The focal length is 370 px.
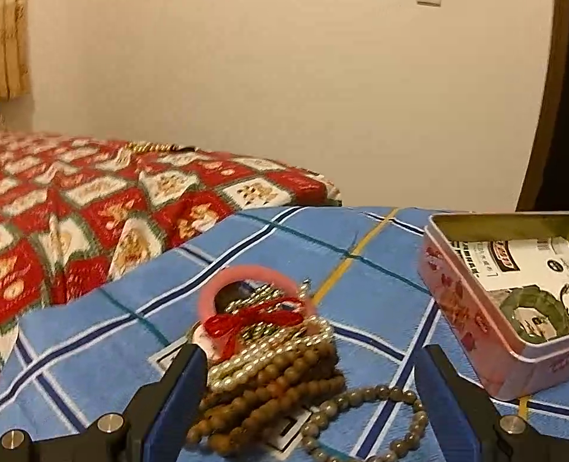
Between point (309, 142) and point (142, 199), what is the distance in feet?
3.82

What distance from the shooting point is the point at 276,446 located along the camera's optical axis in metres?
0.15

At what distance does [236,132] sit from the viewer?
5.240ft

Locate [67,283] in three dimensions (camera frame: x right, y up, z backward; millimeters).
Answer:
(-183, -41, -266)

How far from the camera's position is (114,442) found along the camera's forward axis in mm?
66

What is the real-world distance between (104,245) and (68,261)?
0.04 meters

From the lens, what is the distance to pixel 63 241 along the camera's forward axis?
315mm

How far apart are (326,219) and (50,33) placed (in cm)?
223.1

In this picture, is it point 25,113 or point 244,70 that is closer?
point 244,70

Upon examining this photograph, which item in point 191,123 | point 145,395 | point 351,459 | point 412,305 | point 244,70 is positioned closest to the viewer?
point 145,395

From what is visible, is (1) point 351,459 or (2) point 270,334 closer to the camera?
(1) point 351,459

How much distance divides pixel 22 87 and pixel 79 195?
1848 mm

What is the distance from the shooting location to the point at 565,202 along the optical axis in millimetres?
2311

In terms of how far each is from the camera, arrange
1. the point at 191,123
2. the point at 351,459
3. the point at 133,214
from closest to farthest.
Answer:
the point at 351,459
the point at 133,214
the point at 191,123

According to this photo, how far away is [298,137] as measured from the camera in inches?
58.17

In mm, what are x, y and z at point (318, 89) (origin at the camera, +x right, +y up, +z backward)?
(125, 554, -1347)

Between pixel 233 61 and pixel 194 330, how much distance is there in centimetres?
147.8

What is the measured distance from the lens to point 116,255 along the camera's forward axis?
301 mm

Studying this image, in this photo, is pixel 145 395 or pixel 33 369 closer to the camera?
pixel 145 395

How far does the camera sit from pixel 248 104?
1507 millimetres

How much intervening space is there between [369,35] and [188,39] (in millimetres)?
834

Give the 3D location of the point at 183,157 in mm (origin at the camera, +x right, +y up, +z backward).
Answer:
(-167, 122, -581)

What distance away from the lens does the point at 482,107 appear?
109.8cm
